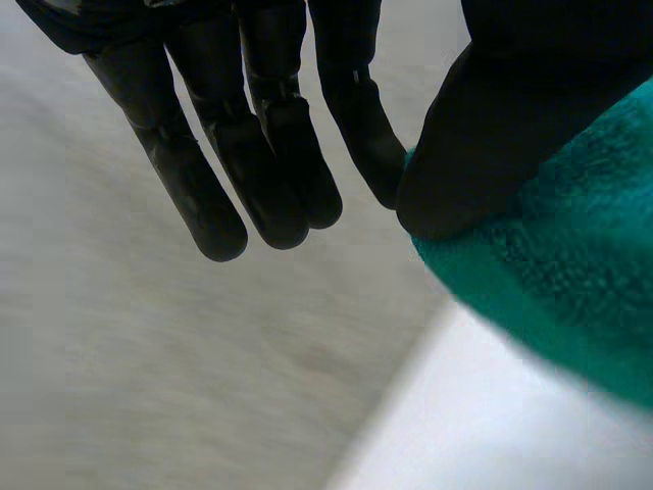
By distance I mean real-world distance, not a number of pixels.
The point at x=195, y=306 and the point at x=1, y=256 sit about 21 cm from each other.
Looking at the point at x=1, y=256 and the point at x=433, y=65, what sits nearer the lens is the point at x=1, y=256.
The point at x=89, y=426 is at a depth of 40 cm.
